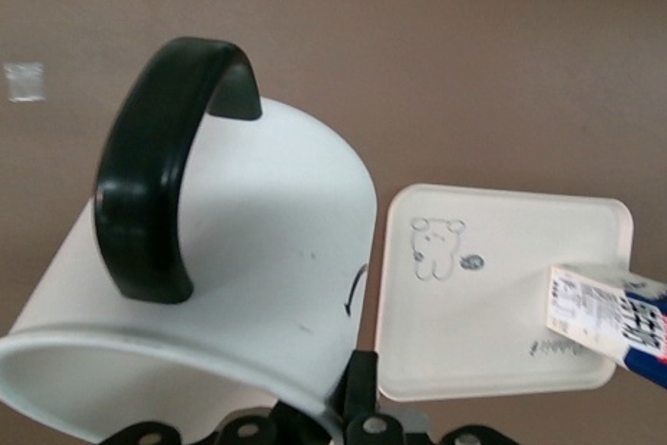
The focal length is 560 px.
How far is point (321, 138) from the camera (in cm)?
16.3
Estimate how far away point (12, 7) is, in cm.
43.7
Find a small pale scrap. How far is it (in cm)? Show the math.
Location: (25, 77)
Opposite edges: (22, 64), (26, 101)
Span in pixels = √((26 - 22)² + (101 - 64)²) = 37 px
Physical span ≈ 3.0 cm
Depth = focal length × physical span / span in pixels = 560 × 3.0 / 37 = 45.4 cm
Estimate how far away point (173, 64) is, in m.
0.115
